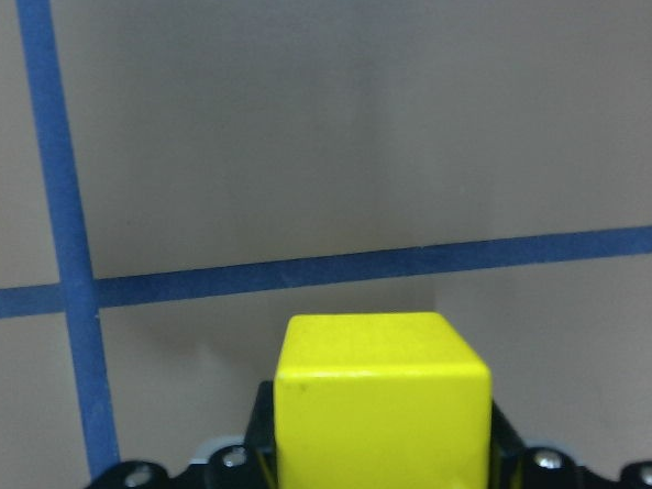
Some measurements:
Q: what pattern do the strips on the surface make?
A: Two crossing blue lines
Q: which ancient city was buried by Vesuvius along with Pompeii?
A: Herculaneum was also buried when Vesuvius erupted in AD 79.
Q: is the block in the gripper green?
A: No, it's bright yellow.
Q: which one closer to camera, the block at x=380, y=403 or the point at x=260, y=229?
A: the block at x=380, y=403
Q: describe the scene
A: A black gripper with visible screws is at the bottom of the view, with a bright yellow block between its sides. Behind it is a plain grey-beige surface marked with two blue strips that cross on the left. The rest of the surface is empty.
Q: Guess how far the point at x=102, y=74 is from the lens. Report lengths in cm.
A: 16.9 cm
